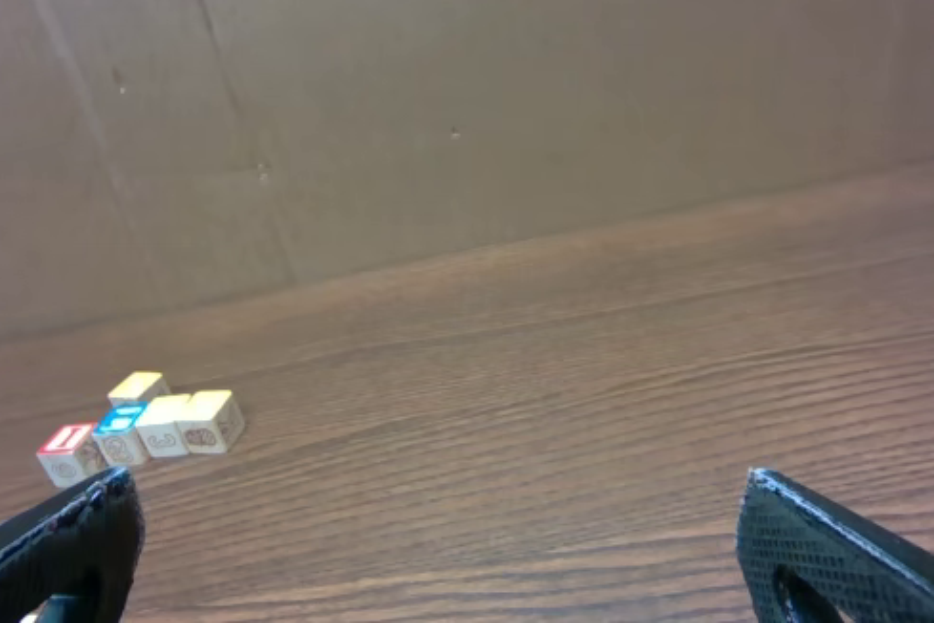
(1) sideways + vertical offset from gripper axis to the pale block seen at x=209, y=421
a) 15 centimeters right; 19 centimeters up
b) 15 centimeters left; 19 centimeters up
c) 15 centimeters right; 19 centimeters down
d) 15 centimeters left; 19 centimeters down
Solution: d
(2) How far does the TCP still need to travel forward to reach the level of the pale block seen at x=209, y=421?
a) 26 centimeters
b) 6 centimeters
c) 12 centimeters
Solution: a
